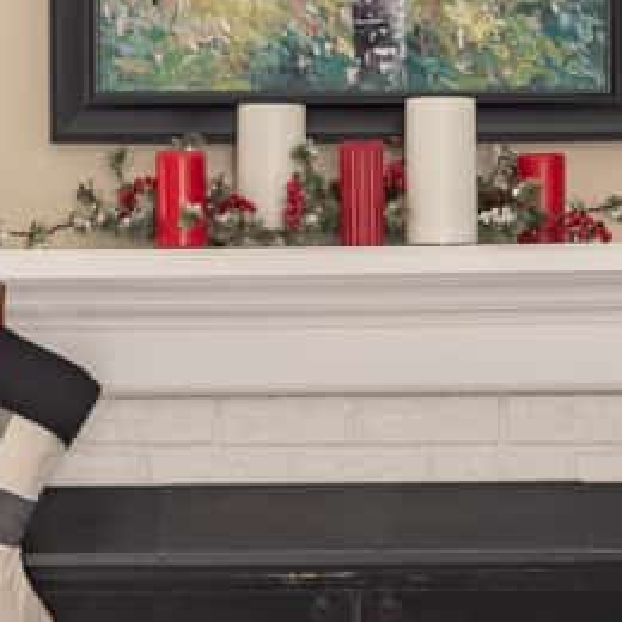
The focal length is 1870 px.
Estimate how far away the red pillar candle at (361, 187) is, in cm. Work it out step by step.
Edges: (362, 139), (361, 248)
Actual size ≈ 14.0 cm
Size in pixels = √((362 - 361)² + (248 - 139)²) = 109 px
Distance from the camera = focal length · actual size / size in pixels = 1870 · 14.0 / 109 = 240.2 cm
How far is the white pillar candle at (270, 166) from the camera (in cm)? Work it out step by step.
Edges: (272, 102), (269, 231)
Actual size ≈ 16.8 cm
Size in pixels = √((272 - 269)² + (231 - 102)²) = 129 px
Distance from the camera = focal length · actual size / size in pixels = 1870 · 16.8 / 129 = 243.5 cm
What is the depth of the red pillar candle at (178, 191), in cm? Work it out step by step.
Edges: (182, 147), (182, 248)
Actual size ≈ 13.0 cm
Size in pixels = 248 - 147 = 101 px
Distance from the camera = focal length · actual size / size in pixels = 1870 · 13.0 / 101 = 240.7 cm
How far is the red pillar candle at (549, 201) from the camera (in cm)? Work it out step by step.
Edges: (541, 151), (547, 242)
Actual size ≈ 11.8 cm
Size in pixels = √((547 - 541)² + (242 - 151)²) = 91 px
Distance from the camera = focal length · actual size / size in pixels = 1870 · 11.8 / 91 = 242.5 cm
